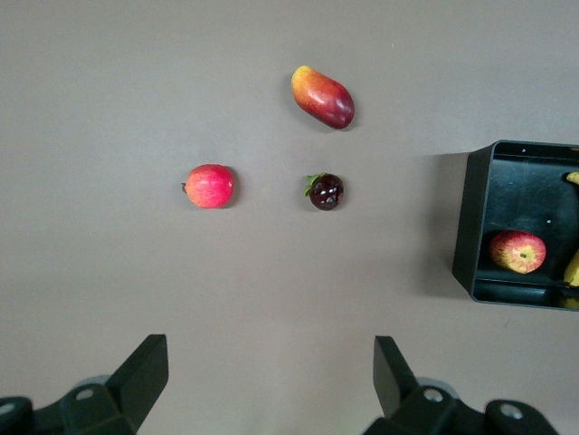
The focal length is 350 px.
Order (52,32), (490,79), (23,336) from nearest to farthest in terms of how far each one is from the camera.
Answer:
(490,79) < (52,32) < (23,336)

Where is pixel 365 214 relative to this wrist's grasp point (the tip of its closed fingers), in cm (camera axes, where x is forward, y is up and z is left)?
(46.0, 7.5, -13.9)

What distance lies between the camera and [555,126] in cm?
58.3

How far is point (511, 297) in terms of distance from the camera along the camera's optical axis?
0.559 meters

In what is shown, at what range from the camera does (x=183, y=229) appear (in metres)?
0.652

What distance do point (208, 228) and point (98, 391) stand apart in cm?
55.3

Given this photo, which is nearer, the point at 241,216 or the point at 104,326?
the point at 241,216

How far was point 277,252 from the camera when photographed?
0.645 meters

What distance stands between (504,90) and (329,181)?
331 mm

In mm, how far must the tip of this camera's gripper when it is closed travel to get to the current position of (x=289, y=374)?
564

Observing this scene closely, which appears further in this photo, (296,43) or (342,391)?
(342,391)

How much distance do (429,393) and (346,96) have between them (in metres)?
0.514

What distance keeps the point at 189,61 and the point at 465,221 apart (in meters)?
0.546

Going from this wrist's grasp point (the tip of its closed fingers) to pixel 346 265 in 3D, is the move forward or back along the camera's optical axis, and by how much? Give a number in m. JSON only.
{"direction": "forward", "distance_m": 0.475}

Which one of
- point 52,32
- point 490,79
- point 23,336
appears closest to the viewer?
point 490,79

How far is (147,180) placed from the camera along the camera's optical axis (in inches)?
25.34

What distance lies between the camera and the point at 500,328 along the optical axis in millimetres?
635

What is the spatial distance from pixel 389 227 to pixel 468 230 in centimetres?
12.7

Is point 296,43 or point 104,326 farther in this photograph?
point 104,326

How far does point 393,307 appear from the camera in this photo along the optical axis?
2.111 ft

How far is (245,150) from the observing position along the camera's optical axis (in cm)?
62.3

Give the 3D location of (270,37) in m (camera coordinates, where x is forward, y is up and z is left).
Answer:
(0.594, 0.313, 0.037)

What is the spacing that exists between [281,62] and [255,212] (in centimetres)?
26.4

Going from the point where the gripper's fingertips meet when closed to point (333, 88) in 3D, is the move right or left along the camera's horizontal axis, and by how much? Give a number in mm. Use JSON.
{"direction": "right", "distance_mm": 74}

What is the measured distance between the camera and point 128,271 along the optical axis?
67.1 centimetres

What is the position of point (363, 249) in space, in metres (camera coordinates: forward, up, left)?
(0.632, -0.051, -0.128)

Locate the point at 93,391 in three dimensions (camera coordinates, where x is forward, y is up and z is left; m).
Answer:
(0.106, -0.052, 0.061)
